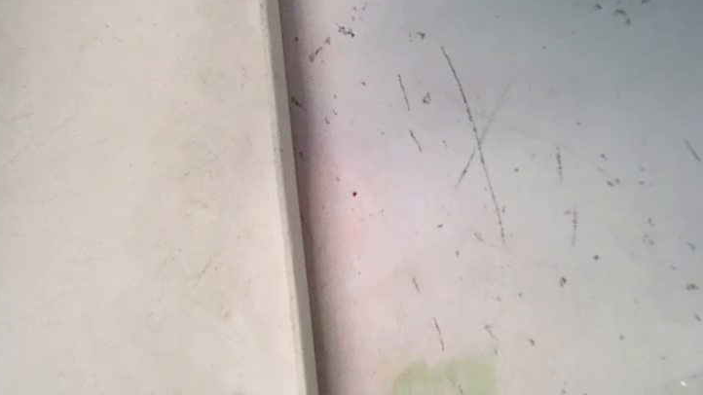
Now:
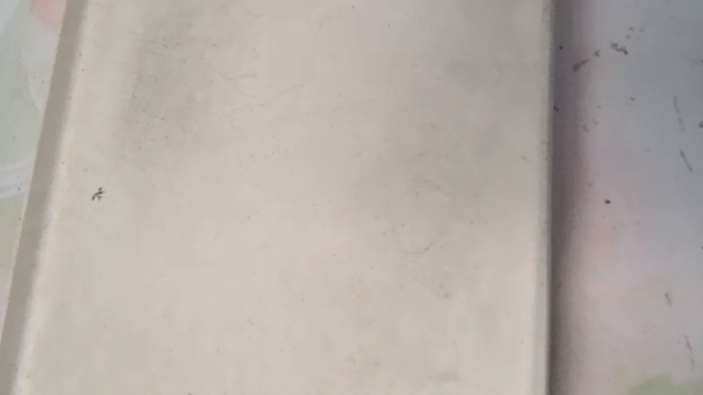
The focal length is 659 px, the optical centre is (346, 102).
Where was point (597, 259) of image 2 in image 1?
[350, 254]
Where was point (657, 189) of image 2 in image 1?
[393, 173]
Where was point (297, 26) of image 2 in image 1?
[60, 55]
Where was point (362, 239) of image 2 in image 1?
[147, 271]
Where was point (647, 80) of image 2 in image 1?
[373, 61]
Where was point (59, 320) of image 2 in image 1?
out of view
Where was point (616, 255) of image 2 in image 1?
[365, 247]
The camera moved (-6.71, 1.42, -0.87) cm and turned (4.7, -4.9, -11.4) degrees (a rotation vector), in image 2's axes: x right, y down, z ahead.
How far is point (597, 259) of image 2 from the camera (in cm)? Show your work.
Match in image 1: (350, 254)
Lens distortion: small, but non-square pixels can throw off triangulation
Depth ≈ 19.6 cm
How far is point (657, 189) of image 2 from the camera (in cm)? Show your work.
Match in image 1: (393, 173)
Lens distortion: small, but non-square pixels can throw off triangulation
Depth ≈ 19.2 cm
